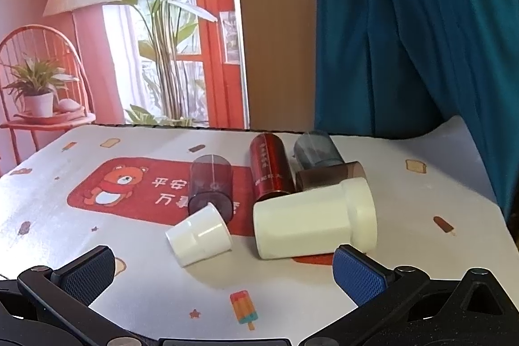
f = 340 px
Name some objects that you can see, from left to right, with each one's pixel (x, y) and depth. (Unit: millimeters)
1. white cup: [204, 234]; 387 mm
2. red can: [272, 174]; 466 mm
3. transparent grey cup: [314, 149]; 527 mm
4. white cup: [318, 221]; 359 mm

